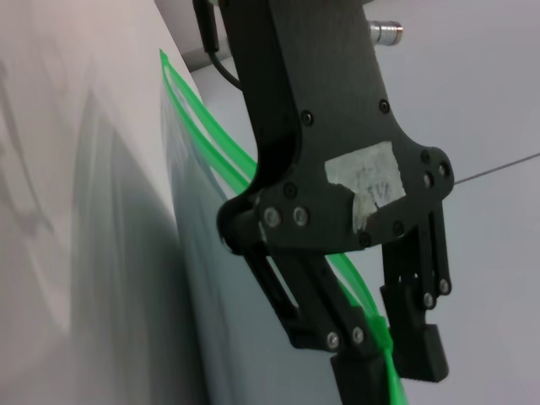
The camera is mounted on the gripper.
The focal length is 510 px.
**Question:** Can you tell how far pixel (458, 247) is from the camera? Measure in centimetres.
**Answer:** 50.1 centimetres

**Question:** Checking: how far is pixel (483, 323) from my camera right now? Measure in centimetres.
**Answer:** 45.4 centimetres

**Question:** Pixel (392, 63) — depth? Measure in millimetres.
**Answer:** 691 millimetres

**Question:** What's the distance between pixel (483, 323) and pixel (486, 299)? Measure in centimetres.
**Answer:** 2.3 centimetres

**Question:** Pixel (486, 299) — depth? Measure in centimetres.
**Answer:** 46.4 centimetres

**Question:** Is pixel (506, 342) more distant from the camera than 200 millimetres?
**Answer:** yes

